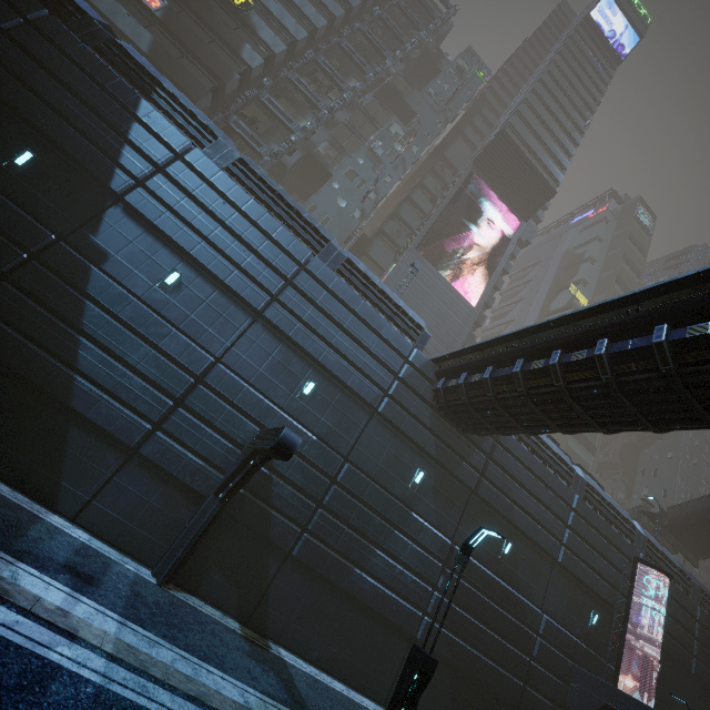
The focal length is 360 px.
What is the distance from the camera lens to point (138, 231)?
40.1ft

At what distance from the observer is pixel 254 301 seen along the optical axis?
1327 cm

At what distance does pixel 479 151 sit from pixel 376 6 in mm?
17895

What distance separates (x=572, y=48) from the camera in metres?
49.4

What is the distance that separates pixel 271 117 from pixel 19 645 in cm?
3550

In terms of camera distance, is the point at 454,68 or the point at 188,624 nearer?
the point at 188,624

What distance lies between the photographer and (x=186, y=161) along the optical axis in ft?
43.8

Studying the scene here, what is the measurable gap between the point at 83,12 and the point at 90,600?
19.4m

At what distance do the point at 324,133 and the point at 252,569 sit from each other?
3455cm

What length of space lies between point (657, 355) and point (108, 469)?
48.9 ft

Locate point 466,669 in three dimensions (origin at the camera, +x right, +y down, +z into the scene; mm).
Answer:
(4340, 12244, 13820)

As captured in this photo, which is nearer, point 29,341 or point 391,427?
point 29,341

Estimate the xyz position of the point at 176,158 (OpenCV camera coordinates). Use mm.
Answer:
(-6708, -7419, 13375)

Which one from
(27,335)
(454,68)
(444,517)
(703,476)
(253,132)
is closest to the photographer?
(27,335)

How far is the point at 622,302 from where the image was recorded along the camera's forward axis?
9562mm

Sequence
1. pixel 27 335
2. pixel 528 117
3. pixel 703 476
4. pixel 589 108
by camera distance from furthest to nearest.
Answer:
1. pixel 703 476
2. pixel 589 108
3. pixel 528 117
4. pixel 27 335

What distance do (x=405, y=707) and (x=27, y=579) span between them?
8219mm

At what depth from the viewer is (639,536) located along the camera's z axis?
2084cm

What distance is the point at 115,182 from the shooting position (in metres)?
12.0

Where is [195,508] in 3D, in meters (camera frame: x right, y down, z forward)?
(-5.03, 4.85, 11.21)

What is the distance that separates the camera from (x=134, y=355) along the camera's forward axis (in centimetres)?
1120

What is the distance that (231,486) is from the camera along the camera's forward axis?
10641mm
